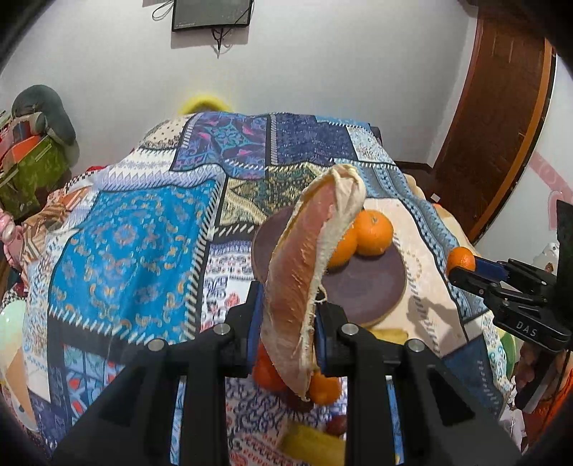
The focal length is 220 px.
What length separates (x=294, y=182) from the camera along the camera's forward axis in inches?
15.69

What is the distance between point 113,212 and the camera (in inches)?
9.69

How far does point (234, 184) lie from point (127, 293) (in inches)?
10.02

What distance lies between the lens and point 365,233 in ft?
0.849

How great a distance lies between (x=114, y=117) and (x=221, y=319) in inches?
53.88

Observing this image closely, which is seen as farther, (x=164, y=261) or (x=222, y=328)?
(x=164, y=261)

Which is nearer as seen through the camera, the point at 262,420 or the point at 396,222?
the point at 262,420

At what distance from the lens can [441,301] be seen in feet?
0.800

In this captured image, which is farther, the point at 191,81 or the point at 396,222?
the point at 191,81

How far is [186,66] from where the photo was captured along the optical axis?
2.737 feet

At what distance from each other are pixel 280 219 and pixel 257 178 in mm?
136

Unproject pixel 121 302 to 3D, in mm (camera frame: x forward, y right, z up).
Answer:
(174, -174, -74)

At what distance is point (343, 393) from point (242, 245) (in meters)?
0.203

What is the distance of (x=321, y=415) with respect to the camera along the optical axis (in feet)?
0.475

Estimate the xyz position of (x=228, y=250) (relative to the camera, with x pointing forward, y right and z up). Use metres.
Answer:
(0.262, -0.072, -0.023)

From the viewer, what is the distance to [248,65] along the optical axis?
94.6cm

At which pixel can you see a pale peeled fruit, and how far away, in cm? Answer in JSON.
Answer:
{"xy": [304, 272], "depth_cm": 9.2}

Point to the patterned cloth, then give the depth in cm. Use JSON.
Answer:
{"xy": [136, 233], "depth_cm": 23.1}

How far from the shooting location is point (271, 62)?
3.172 ft
